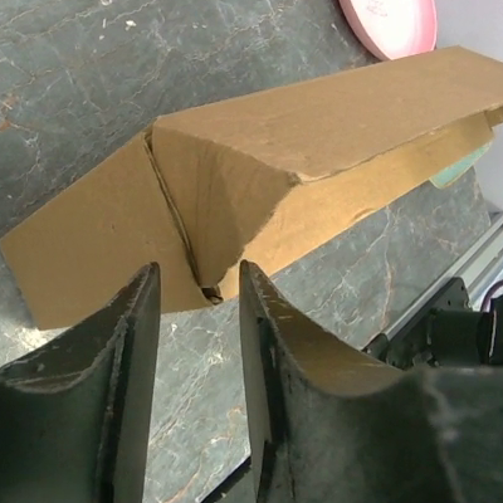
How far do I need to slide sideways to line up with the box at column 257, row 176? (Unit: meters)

right: 0.016 meters

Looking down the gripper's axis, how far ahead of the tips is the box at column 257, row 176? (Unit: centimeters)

around 1.2 centimeters

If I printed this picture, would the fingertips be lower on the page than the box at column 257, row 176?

yes

